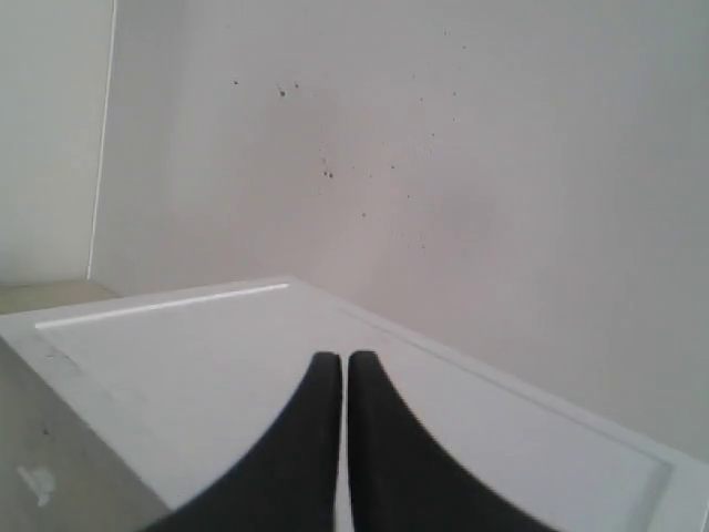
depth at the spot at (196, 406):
27 cm
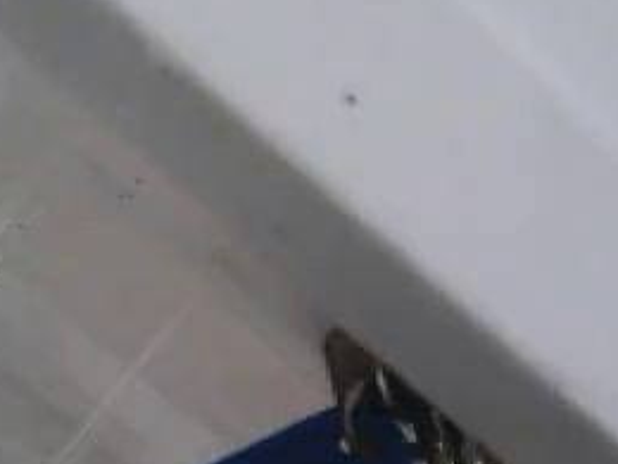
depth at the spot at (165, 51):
8 cm
